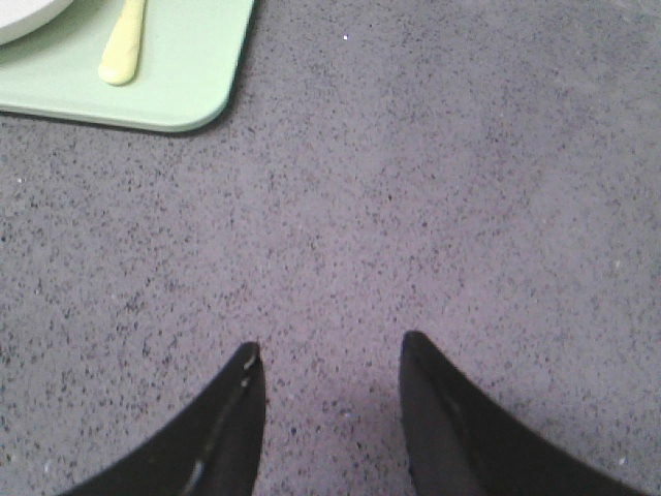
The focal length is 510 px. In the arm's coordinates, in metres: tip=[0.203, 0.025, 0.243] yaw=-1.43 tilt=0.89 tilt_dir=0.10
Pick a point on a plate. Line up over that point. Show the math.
Plate: pixel (31, 20)
Where the gripper would land: (329, 457)
Error right in the image ≈ -0.185 m
Error up in the image ≈ 0.255 m
Image right, in the arm's axes = (cos(yaw), sin(yaw)) = (cos(-1.43), sin(-1.43)) = (0.140, -0.990)
Image up, in the arm's axes = (-sin(yaw), cos(yaw)) = (0.990, 0.140)
Move = error right × image right + error up × image up = -0.185 × (0.140, -0.990) + 0.255 × (0.990, 0.140) = (0.227, 0.219) m
Goal = tip + move = (0.203, 0.025) + (0.227, 0.219) = (0.430, 0.244) m
Distance to move = √(0.227² + 0.219²) = 0.315 m
Already lined up (within 0.02 m)? 0.315 ≥ 0.02, so no
